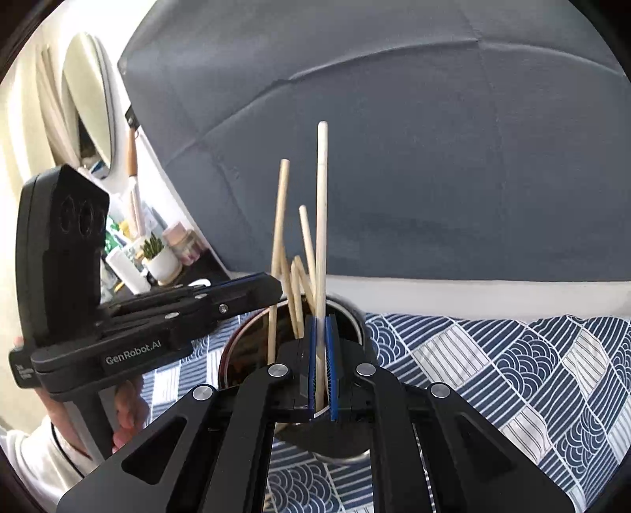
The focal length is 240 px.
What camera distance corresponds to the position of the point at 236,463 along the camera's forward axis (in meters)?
0.041

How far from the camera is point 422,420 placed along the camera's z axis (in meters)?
0.062

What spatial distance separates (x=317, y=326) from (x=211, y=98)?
0.345 metres

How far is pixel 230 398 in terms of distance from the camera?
69mm

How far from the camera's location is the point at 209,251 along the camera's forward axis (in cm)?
57.6

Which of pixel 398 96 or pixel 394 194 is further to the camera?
pixel 394 194

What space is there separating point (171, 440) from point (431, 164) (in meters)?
0.292

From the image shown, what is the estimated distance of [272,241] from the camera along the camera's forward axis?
435 mm

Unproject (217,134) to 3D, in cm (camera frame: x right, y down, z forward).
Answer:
(-15.1, -19.6, 31.6)

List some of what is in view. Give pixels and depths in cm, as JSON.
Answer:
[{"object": "cup", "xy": [357, 318], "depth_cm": 15.2}, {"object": "potted plant", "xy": [160, 257], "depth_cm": 48.7}]

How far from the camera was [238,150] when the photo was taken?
32.2 cm

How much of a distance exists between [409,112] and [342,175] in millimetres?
116

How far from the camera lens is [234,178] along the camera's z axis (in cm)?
36.8

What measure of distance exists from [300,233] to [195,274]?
12.66 inches

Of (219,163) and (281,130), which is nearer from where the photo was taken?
(281,130)

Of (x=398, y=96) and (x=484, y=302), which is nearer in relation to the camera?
(x=398, y=96)

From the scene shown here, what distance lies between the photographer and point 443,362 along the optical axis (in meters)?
0.245

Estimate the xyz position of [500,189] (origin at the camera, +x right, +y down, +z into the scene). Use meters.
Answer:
(0.205, -0.081, 0.201)
